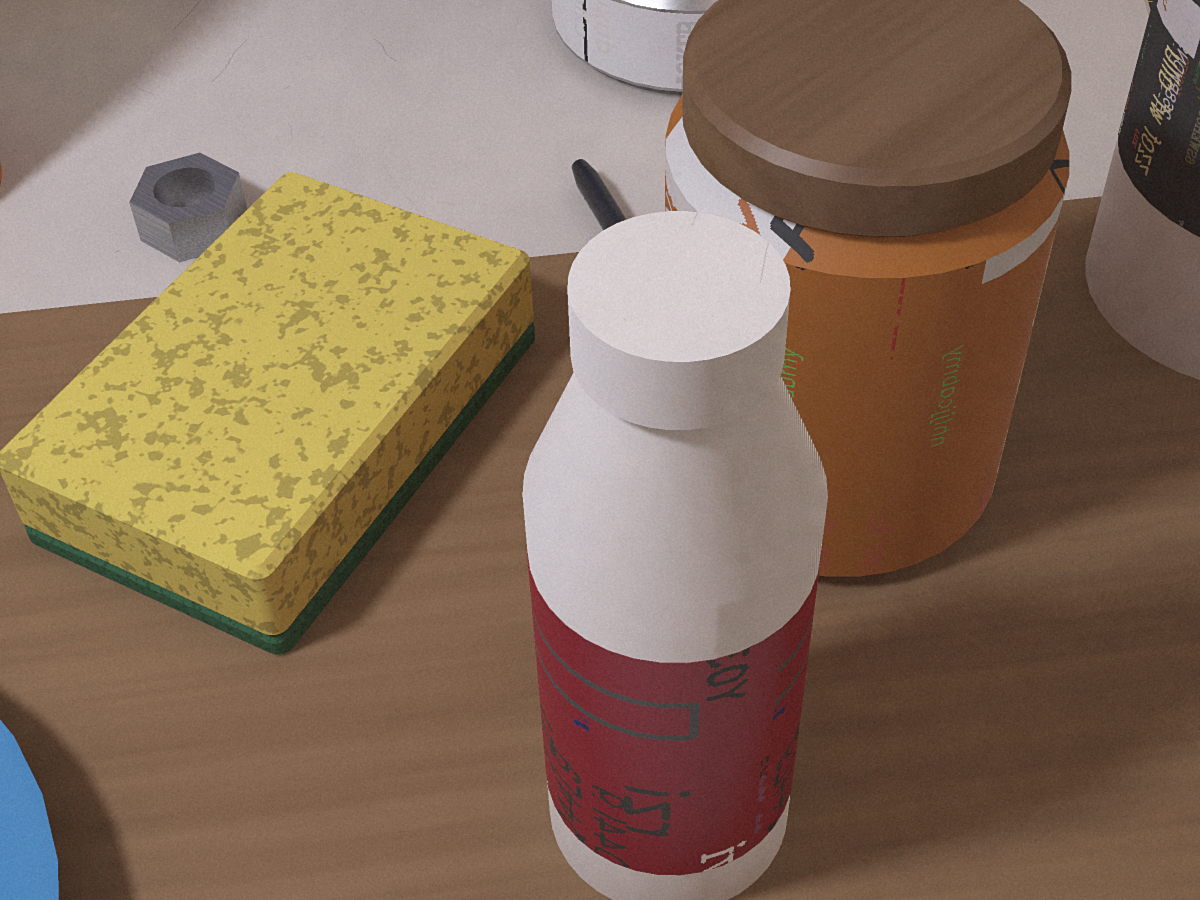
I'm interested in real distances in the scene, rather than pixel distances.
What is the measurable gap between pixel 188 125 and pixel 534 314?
0.434 ft

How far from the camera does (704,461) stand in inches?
8.98

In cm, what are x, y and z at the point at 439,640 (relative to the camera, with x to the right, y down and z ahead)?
(-3.4, 4.1, 35.3)

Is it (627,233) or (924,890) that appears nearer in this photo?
(627,233)

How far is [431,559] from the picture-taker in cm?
36.7

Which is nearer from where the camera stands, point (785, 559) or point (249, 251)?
point (785, 559)

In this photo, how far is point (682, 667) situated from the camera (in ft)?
0.82

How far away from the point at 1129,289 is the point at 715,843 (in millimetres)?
187

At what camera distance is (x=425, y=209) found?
17.76 inches

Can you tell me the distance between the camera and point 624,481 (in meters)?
0.23

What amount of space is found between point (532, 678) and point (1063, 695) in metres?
0.11

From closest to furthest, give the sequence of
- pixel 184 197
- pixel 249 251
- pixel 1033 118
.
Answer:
pixel 1033 118
pixel 249 251
pixel 184 197

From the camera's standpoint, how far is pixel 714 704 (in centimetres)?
25.9

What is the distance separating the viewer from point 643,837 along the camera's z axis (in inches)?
11.40

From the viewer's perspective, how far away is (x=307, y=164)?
46.5cm

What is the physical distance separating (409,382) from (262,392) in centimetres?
3.2

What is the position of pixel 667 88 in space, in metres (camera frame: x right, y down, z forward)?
(0.019, -0.104, 0.478)

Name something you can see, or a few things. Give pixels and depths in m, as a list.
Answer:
- nut (186, 204): 0.452 m
- bottle (673, 562): 0.235 m
